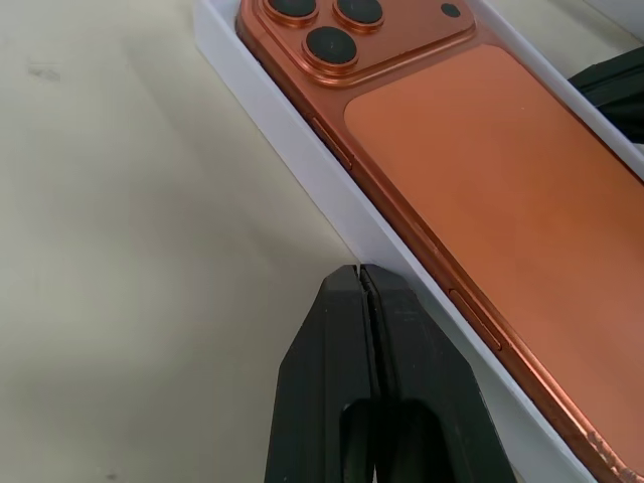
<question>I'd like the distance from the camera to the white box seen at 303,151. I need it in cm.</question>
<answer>10.4cm from the camera.</answer>
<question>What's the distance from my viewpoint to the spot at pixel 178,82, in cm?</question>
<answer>Somewhere near 11.6cm.</answer>
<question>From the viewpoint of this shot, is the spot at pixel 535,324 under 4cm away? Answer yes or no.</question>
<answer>No</answer>
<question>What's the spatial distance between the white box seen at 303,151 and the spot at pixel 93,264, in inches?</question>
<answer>I'd say 2.3in.</answer>
